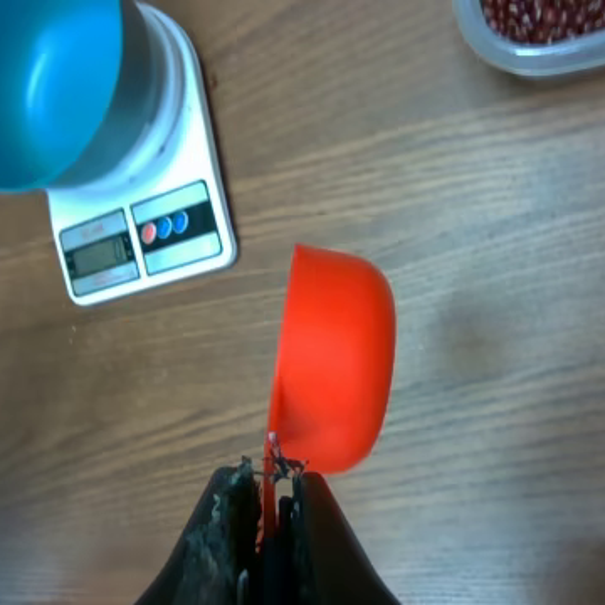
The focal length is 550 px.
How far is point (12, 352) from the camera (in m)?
0.485
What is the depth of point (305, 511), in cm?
7.6
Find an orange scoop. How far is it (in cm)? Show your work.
Position in the image: (336, 335)
Opposite edges: (277, 354), (392, 371)
Apparent span = sqrt((392 - 277)^2 + (371 - 354)^2) = 116 px
Actual span: about 2.7 cm
Depth = focal length * actual span / apparent span = 550 * 2.7 / 116 = 12.8 cm
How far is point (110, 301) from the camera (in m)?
0.442
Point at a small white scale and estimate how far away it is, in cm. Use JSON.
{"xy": [143, 220], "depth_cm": 40.5}
